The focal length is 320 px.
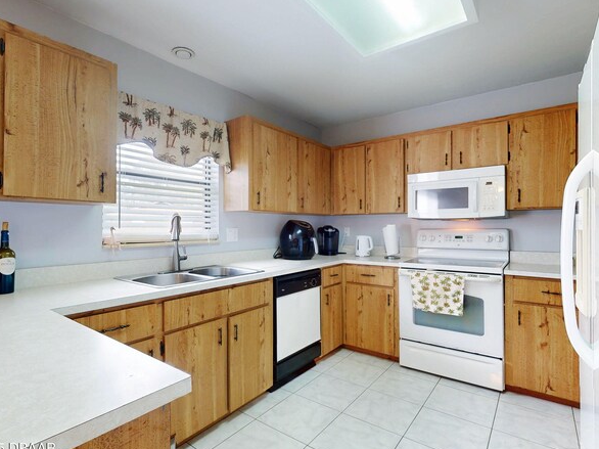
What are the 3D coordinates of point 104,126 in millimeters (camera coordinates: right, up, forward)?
(-1028, 517, 1661)

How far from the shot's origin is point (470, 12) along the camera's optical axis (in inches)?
66.3

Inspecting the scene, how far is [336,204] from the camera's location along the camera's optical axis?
3545mm

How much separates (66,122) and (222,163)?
1.18m

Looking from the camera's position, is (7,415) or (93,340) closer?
(7,415)

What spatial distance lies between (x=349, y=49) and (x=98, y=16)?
152 centimetres

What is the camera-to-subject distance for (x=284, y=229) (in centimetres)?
306

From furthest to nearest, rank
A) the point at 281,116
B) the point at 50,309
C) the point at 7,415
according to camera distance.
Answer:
the point at 281,116 > the point at 50,309 > the point at 7,415

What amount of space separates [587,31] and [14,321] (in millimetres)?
3280

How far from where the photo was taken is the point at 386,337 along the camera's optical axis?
2.84m

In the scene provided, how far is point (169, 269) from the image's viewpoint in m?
2.25

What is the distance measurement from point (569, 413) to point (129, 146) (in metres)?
3.32

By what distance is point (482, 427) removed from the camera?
1926mm

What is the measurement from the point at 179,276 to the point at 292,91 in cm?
185

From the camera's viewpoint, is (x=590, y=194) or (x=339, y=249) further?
(x=339, y=249)

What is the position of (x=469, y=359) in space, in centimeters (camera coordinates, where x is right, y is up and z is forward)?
(126, -100, 242)

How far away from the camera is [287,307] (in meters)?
2.40

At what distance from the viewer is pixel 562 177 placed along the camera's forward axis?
243 centimetres

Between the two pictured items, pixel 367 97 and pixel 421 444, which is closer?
pixel 421 444

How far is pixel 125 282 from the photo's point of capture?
5.89ft

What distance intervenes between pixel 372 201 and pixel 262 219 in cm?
113

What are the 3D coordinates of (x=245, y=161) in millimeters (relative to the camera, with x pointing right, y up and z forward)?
(-438, 513, 2587)

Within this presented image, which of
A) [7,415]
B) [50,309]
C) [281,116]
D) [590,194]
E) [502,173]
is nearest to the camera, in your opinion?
[7,415]
